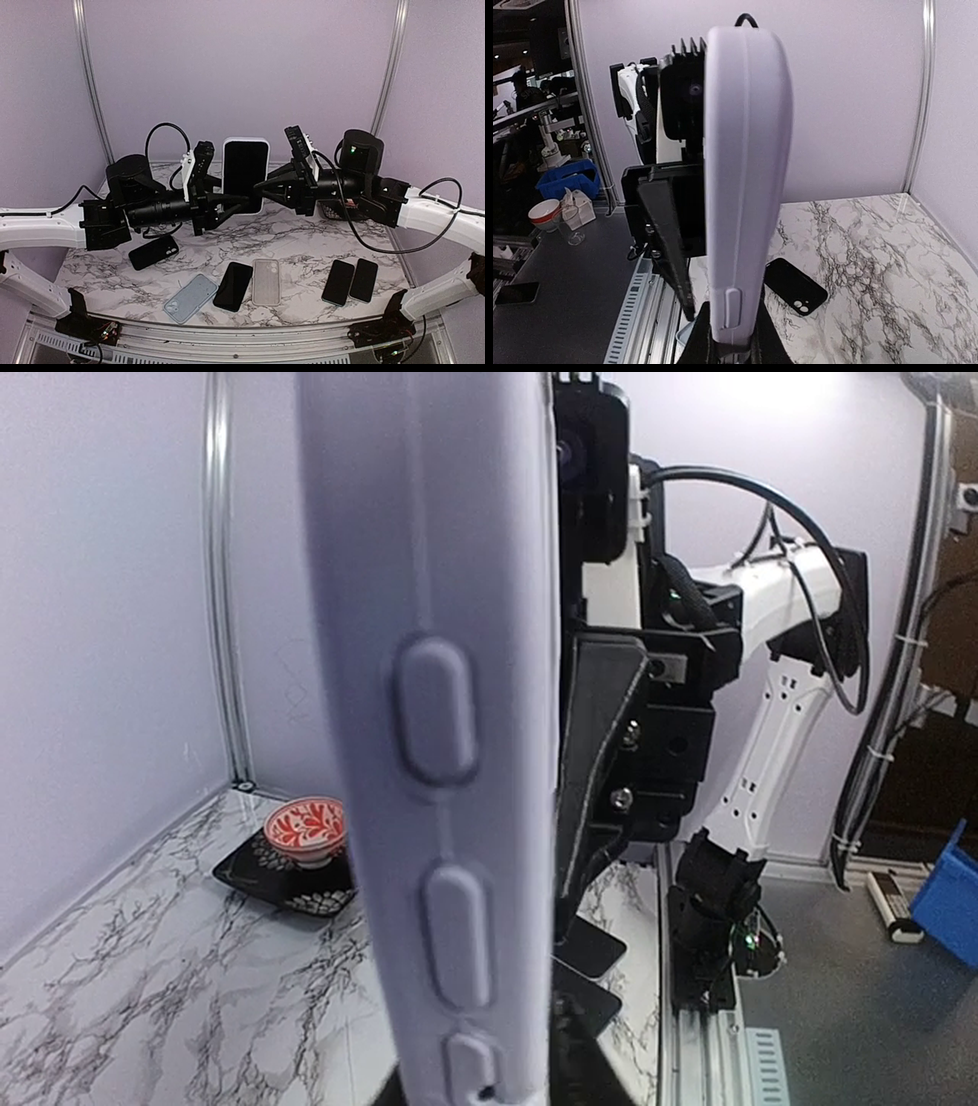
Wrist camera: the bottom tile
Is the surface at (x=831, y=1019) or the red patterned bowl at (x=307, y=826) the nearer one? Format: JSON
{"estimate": "surface at (x=831, y=1019)"}
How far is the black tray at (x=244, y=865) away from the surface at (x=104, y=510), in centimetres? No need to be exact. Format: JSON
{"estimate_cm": 51}
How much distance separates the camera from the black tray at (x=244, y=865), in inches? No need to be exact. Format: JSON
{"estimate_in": 24}
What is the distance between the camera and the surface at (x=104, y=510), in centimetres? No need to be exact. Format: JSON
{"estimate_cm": 49}
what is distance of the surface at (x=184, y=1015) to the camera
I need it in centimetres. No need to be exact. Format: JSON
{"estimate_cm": 40}
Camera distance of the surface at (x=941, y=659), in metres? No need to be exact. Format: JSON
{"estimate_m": 0.51}
